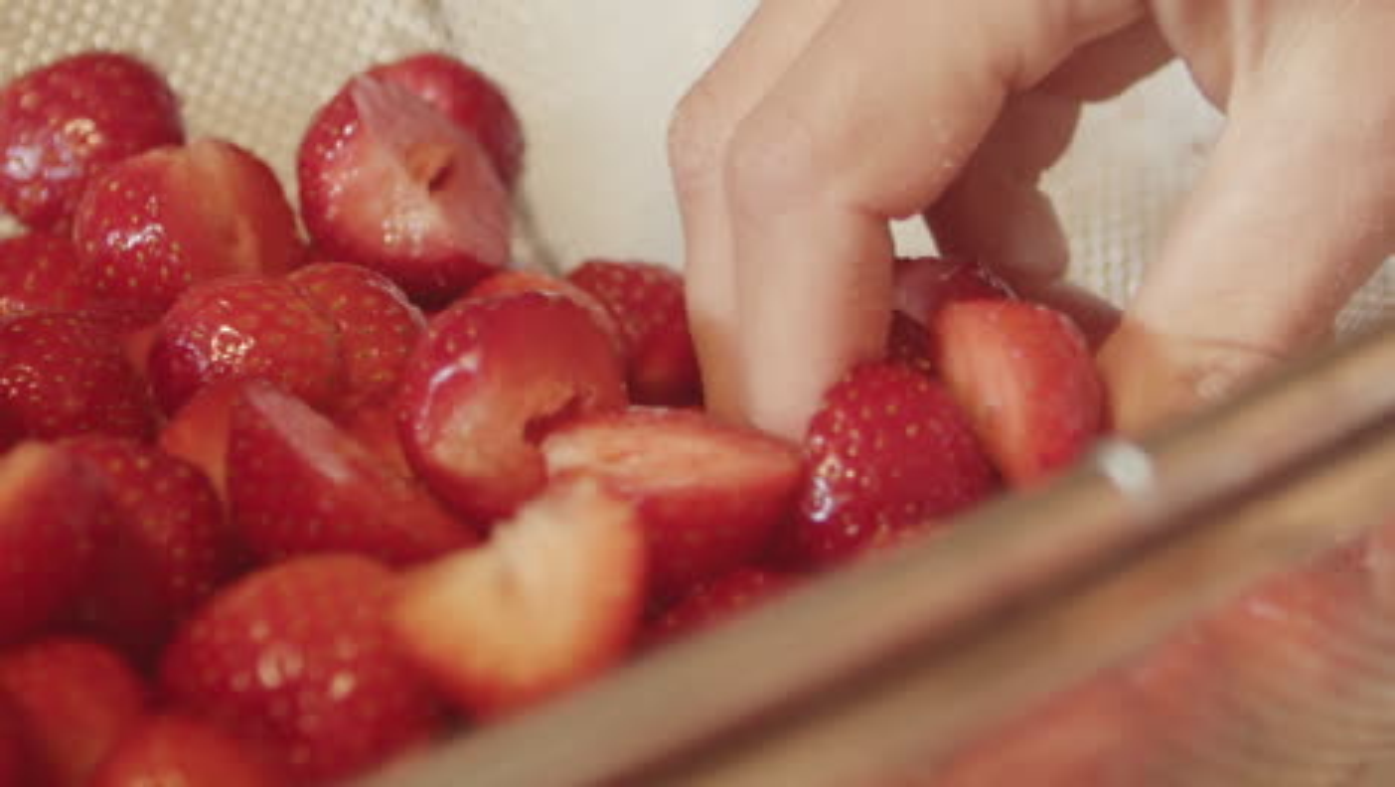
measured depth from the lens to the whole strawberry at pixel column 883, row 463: 307 mm
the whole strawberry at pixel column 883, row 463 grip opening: 28 mm
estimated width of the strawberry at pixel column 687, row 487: 21 mm
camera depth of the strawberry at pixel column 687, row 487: 301 mm
